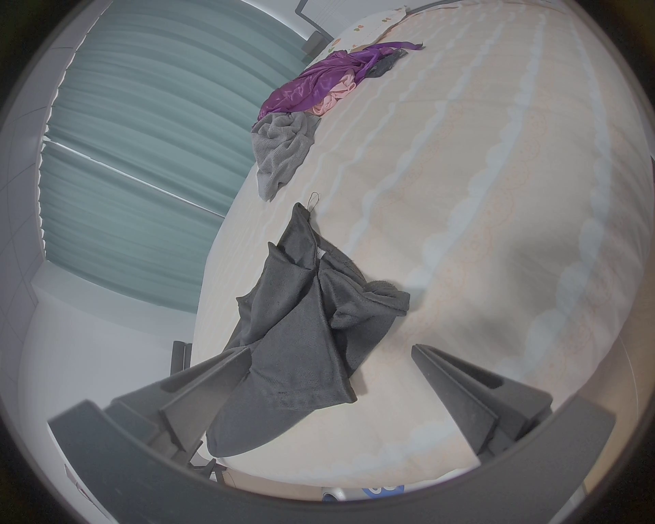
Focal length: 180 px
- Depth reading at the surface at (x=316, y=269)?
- Approximately 172 mm
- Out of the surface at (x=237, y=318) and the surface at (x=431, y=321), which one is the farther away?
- The surface at (x=237, y=318)
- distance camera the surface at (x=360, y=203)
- Approximately 173 mm
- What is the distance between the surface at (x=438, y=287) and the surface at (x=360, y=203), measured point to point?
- Approximately 112 mm
